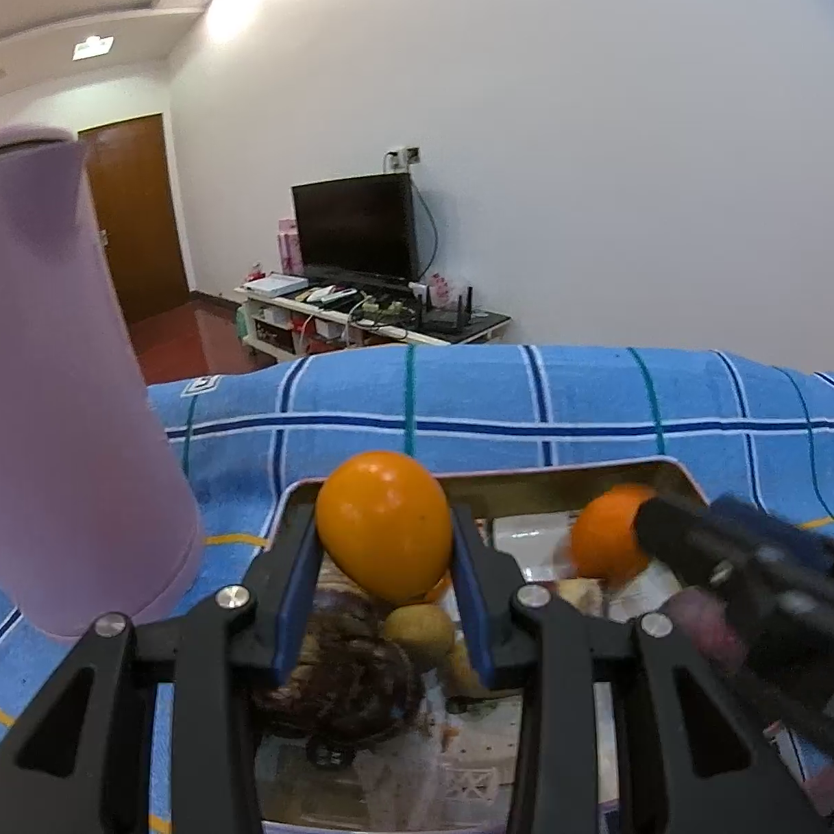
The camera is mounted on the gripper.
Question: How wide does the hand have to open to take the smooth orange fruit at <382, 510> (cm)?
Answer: 3.9 centimetres.

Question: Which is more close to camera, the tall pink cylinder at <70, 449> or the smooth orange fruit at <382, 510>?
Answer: The smooth orange fruit.

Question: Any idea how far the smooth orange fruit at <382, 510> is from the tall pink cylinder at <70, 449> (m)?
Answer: 0.127 metres.

